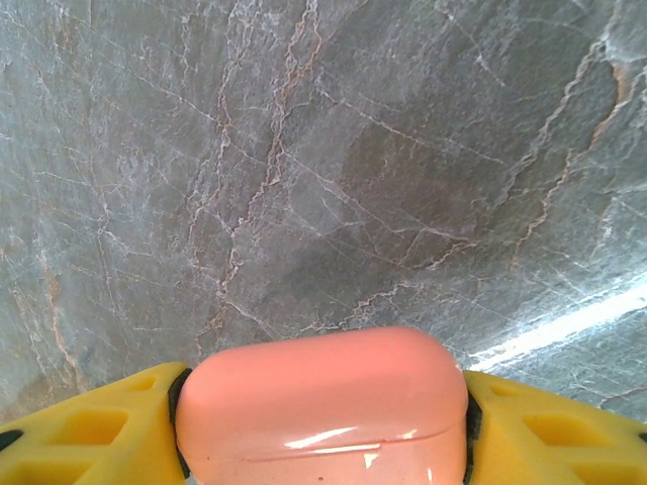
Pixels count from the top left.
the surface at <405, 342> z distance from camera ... 7.9 cm
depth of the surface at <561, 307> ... 10.5 cm
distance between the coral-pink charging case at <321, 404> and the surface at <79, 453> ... 3.8 cm
